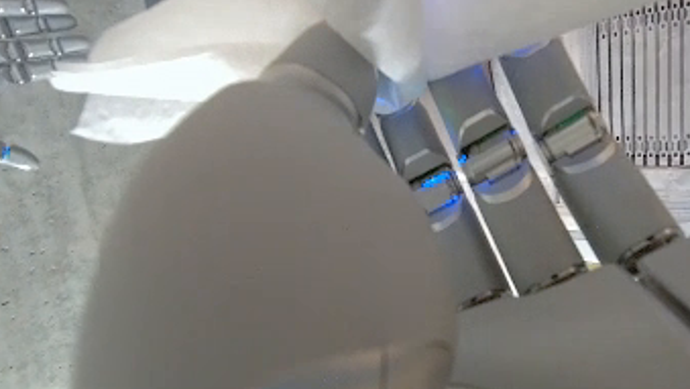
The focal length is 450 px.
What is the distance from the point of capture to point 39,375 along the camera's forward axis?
920mm

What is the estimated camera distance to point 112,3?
3.125 feet

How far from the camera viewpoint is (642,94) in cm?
47.6

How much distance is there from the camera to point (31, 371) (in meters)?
0.911

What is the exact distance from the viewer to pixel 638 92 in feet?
1.571

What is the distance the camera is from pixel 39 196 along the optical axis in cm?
90.0

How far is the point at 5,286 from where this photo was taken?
87.5cm

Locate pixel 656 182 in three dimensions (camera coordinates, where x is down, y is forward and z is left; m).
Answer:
(-0.013, 0.483, -0.368)

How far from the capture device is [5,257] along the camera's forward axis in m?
0.872

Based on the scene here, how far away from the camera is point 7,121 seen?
86.0 cm
